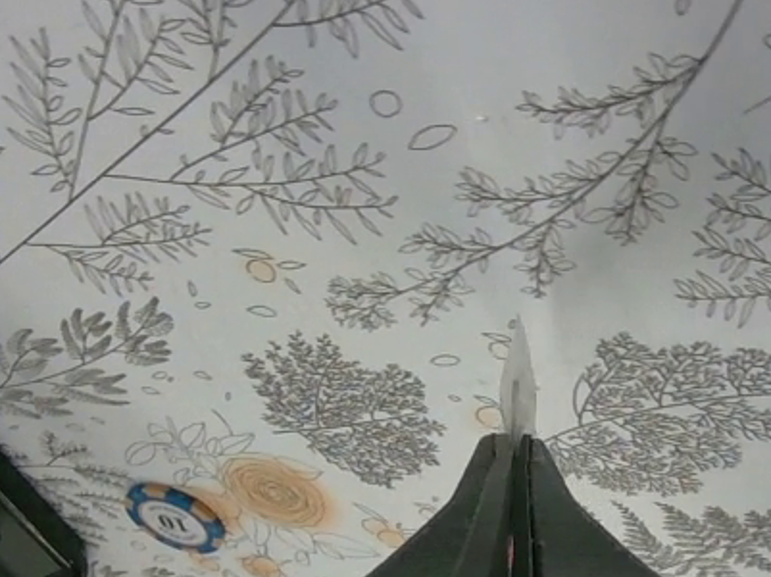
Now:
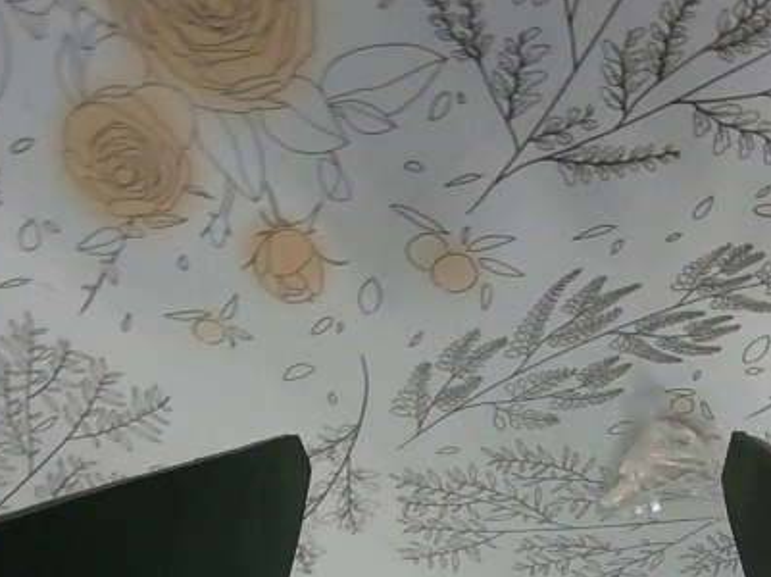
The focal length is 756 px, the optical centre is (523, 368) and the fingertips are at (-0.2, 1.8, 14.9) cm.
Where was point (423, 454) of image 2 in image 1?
out of view
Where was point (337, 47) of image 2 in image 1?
out of view
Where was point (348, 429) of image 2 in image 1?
[685, 65]
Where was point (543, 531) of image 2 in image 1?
out of view
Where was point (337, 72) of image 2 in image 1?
out of view
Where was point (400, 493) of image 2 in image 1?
[717, 189]
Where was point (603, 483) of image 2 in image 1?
out of view
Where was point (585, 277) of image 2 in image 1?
out of view
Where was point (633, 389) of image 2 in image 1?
out of view
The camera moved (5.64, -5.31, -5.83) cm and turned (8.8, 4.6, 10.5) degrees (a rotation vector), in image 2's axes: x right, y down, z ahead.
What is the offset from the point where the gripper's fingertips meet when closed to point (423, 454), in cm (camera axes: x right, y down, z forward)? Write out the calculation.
In image 1: out of view, so can't triangulate
Depth ≈ 20.6 cm
Right of the camera = (x − centre x) × depth / focal length = (423 − 523) × 20.6 / 756 = -2.7 cm
Down from the camera = (y − centre y) × depth / focal length = (454 − 368) × 20.6 / 756 = 2.3 cm
From the fingertips = (right, down, depth) − fingertips = (-2.7, 2.3, 20.6) − (-0.2, 1.8, 14.9) = (-2.5, 0.5, 5.7) cm
Would the fingertips close on that exact spot? no
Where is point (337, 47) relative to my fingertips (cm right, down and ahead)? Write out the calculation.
In image 1: out of view, so can't triangulate
Depth ≈ 14.7 cm
Right of the camera = (x − centre x) × depth / focal length = (337 − 523) × 14.7 / 756 = -3.6 cm
Down from the camera = (y − centre y) × depth / focal length = (47 − 368) × 14.7 / 756 = -6.2 cm
From the fingertips = (right, down, depth) − fingertips = (-3.6, -6.2, 14.7) − (-0.2, 1.8, 14.9) = (-3.4, -8.0, -0.2) cm
Would the fingertips close on that exact spot? no
